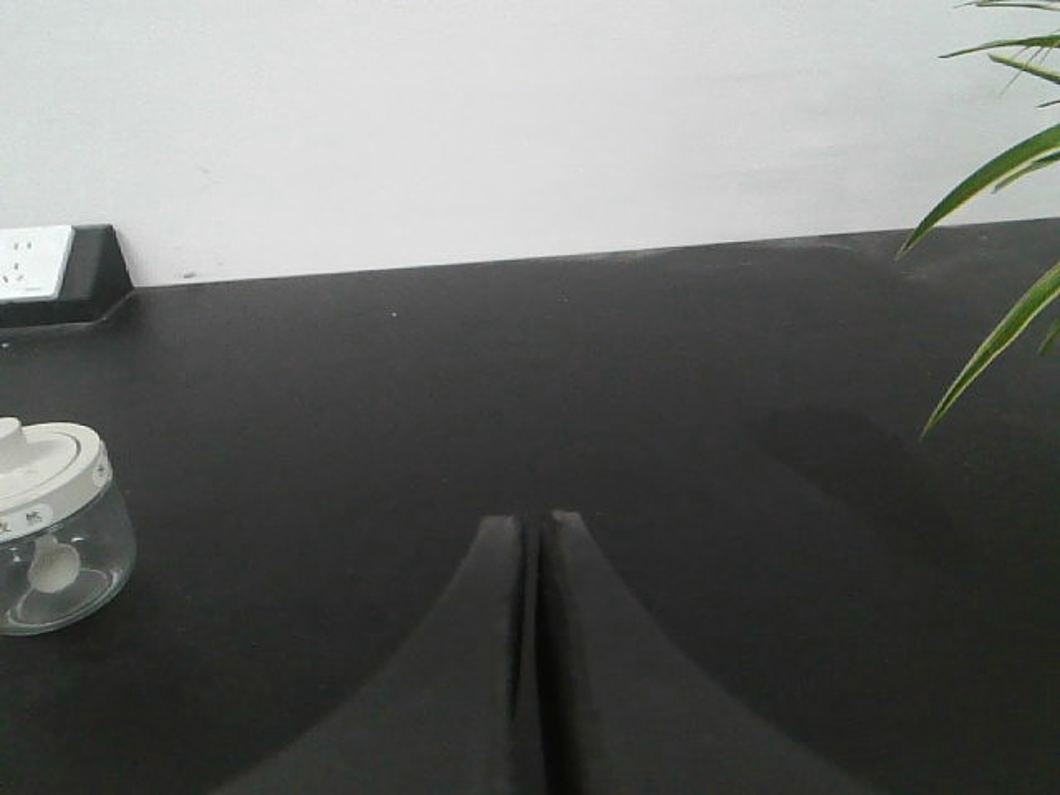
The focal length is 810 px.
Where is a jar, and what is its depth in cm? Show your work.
Pixel: (68, 542)
Edges: (67, 424), (67, 623)
Apparent span = 623 - 424 = 199 px
Actual span ≈ 9.7 cm
Depth = focal length · actual span / apparent span = 810 · 9.7 / 199 = 39.5 cm
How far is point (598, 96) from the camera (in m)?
0.80
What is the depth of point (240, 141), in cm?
79.4
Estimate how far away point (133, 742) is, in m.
0.34
